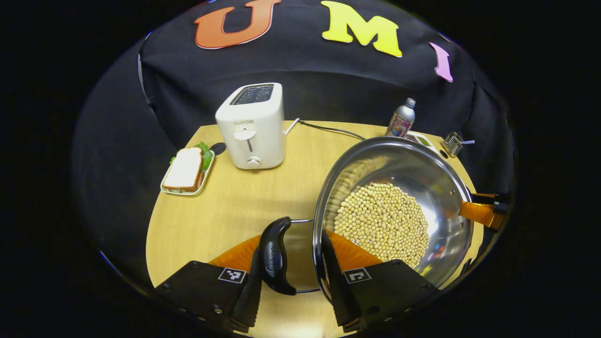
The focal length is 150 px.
Comparing the surface at (353, 270) and the black curved side handle located at (274, 256), the more distant object is the black curved side handle located at (274, 256).
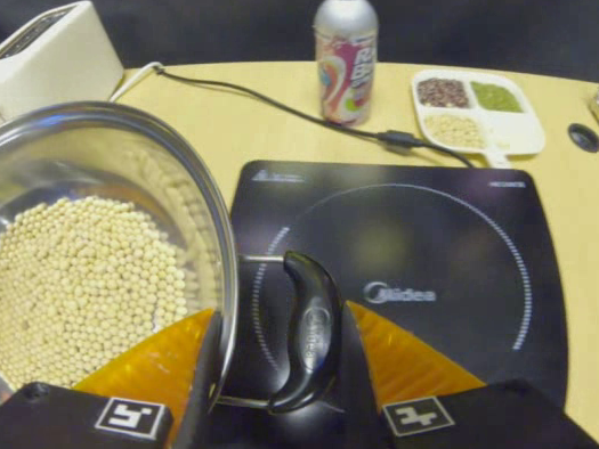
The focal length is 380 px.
Comparing the surface at (166, 275) and the printed metal bottle located at (345, 47), the more distant object is the printed metal bottle located at (345, 47).
